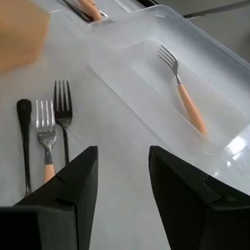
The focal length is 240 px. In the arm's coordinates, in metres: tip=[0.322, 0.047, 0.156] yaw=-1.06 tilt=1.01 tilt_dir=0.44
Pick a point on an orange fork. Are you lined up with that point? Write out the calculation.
Orange fork: at (187, 104)
Where the gripper would land, going straight down: (97, 232)
Offset right in the picture ≈ 0.134 m
Offset up in the picture ≈ 0.183 m
Picture right, in the arm's axes = (cos(yaw), sin(yaw)) = (cos(-1.06), sin(-1.06)) = (0.489, -0.872)
Picture up, in the arm's axes = (-sin(yaw), cos(yaw)) = (0.872, 0.489)
Move = offset right × picture right + offset up × picture up = 0.134 × (0.489, -0.872) + 0.183 × (0.872, 0.489) = (0.225, -0.027) m
Goal = tip + move = (0.322, 0.047) + (0.225, -0.027) = (0.547, 0.020) m
Distance to move = √(0.225² + (-0.027)²) = 0.227 m
Lined up (within 0.02 m)? 0.227 ≥ 0.02, so no
